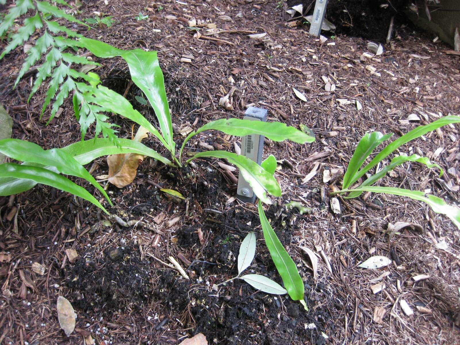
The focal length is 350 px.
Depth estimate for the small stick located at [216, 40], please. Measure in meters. about 0.796 meters
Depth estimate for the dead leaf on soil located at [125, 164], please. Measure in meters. about 0.562 meters
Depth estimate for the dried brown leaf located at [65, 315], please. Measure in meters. about 0.471 meters
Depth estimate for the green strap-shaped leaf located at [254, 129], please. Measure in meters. about 0.460 meters
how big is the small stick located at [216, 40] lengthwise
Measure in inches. about 3.2 inches
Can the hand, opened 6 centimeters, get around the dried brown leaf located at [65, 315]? yes
